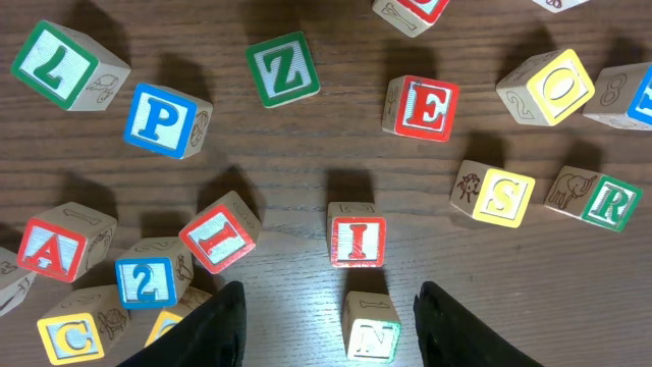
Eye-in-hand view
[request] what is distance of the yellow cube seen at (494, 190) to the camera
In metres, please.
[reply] about 0.183 metres
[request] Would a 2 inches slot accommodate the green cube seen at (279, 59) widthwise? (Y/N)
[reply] Y
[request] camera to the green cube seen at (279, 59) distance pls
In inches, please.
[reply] about 6.3 inches
